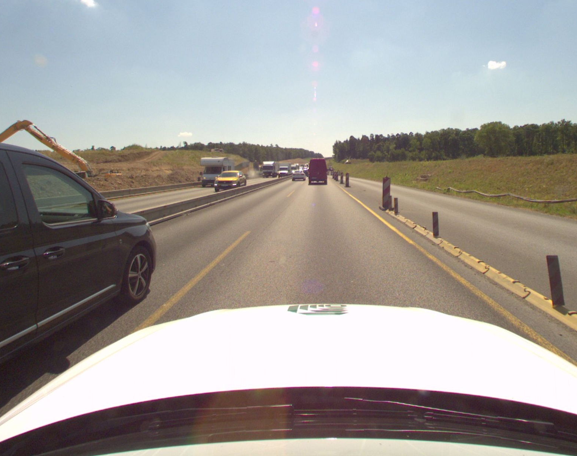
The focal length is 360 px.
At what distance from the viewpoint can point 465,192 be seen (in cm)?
2098

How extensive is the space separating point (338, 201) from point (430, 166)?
28.7 m

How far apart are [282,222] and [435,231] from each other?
180 inches

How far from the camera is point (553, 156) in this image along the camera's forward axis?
19.7 meters

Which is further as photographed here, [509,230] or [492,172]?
[492,172]

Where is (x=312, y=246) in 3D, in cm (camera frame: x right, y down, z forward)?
(49, 36, 746)

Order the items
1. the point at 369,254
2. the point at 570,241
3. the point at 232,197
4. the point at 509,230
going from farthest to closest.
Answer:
the point at 232,197, the point at 509,230, the point at 570,241, the point at 369,254

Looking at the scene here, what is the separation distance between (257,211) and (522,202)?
41.2ft

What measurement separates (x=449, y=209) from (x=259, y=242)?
335 inches

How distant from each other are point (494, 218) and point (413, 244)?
5.11 m

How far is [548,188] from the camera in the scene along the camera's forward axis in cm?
1719

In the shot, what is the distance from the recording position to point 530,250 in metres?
6.50

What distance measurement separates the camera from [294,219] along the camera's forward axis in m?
11.4

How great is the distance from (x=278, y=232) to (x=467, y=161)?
2952cm

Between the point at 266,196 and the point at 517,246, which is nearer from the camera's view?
the point at 517,246

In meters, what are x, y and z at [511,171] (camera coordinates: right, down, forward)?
(14.83, -3.60, 22.83)

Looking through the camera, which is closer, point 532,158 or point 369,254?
point 369,254

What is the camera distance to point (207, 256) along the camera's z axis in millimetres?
6694

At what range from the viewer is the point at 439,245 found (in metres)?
7.08

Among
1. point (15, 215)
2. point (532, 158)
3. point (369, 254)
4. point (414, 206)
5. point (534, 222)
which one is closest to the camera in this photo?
point (15, 215)

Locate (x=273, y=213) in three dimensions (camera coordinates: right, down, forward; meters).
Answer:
(-0.52, -0.54, 13.05)

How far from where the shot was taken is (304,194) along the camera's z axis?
22621mm

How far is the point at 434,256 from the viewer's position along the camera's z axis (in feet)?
20.2
